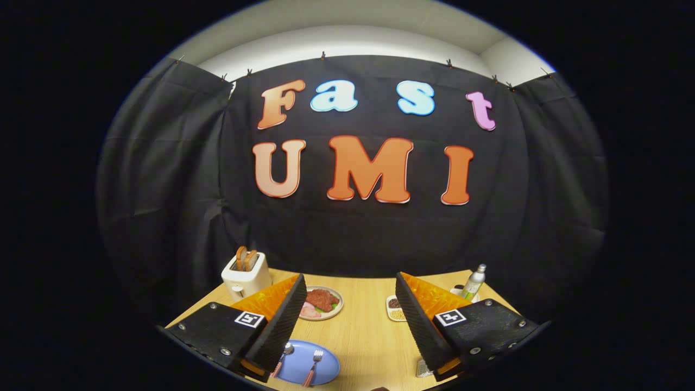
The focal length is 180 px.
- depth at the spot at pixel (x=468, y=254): 75.7 cm
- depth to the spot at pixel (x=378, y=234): 79.6 cm
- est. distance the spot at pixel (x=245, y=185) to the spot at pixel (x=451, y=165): 104.3 cm
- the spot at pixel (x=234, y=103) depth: 74.5 cm
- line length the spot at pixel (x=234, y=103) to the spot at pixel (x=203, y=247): 100.9 cm
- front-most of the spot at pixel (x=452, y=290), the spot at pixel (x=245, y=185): the spot at pixel (x=452, y=290)
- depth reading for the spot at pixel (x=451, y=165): 67.9 cm
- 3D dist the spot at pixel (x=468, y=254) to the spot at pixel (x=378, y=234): 51.7 cm
